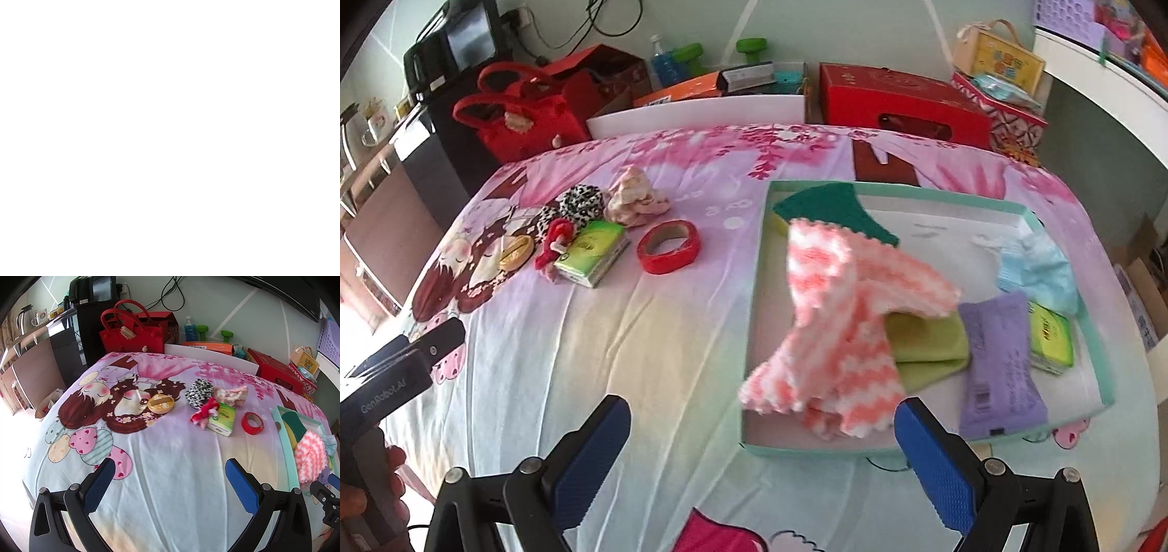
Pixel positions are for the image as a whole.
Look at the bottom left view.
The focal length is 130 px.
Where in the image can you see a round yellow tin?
(161,403)

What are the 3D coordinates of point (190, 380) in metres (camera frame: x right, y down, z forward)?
(0.058, -0.113, 0.342)

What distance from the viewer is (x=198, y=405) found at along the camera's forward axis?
234 millimetres

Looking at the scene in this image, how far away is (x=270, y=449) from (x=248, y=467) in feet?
0.26

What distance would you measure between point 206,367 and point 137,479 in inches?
15.70

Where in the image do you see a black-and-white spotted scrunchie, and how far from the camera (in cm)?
[198,395], 22.8 cm

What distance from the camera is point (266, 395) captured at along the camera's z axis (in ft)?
1.10

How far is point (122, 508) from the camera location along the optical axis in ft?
0.47

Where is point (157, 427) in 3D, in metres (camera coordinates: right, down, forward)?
(-0.021, 0.010, 0.233)

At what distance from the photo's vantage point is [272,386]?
1.245 ft

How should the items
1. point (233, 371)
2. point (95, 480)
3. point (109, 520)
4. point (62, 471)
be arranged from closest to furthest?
point (95, 480) < point (109, 520) < point (62, 471) < point (233, 371)

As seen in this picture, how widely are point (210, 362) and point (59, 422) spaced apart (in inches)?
21.17

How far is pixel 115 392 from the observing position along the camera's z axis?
288mm

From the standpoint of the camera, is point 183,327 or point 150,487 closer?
point 150,487

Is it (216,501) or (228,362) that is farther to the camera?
(228,362)

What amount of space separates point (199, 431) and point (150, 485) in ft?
0.41

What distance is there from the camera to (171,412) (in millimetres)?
258

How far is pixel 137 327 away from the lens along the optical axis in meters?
0.40

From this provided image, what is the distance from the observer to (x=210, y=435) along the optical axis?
0.744 ft

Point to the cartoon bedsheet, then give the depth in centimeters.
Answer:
[170, 488], 16.6 centimeters
